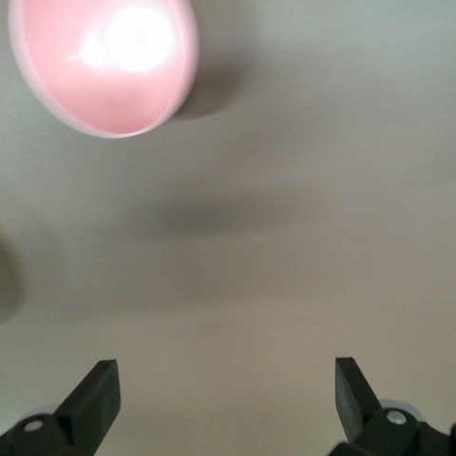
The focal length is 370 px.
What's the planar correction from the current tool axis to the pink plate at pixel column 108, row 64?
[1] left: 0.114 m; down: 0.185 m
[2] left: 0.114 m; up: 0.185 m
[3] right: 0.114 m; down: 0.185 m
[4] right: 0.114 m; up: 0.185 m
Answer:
2
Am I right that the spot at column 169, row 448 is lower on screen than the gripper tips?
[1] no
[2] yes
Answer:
2
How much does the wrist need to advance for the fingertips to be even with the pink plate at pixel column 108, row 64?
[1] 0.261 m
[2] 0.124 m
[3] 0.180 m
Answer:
3
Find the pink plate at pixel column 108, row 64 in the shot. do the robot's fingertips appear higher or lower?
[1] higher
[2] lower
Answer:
2
